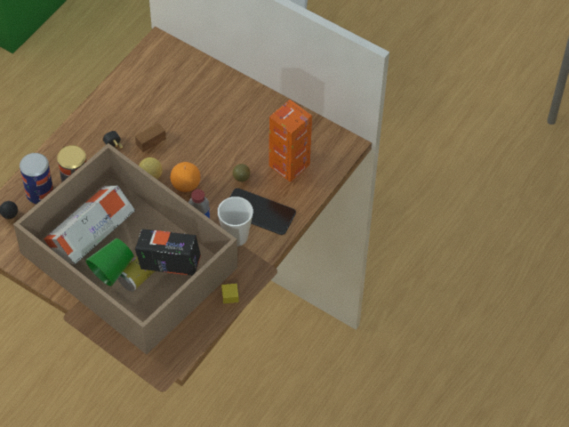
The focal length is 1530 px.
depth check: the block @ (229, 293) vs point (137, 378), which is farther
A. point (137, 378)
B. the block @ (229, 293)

A. point (137, 378)

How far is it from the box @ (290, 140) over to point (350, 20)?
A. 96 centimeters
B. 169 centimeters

B. 169 centimeters

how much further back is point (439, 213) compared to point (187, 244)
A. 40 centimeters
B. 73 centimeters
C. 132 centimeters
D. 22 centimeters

C. 132 centimeters

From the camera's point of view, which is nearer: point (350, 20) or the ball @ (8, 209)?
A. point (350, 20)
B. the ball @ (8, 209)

B. the ball @ (8, 209)

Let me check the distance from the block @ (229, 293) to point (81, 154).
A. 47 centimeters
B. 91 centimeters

A. 47 centimeters

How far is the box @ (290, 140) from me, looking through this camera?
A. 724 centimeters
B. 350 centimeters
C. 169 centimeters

B. 350 centimeters

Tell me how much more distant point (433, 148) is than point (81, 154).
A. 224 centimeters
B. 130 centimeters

B. 130 centimeters

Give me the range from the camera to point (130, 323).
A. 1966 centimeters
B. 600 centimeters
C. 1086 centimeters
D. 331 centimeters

D. 331 centimeters

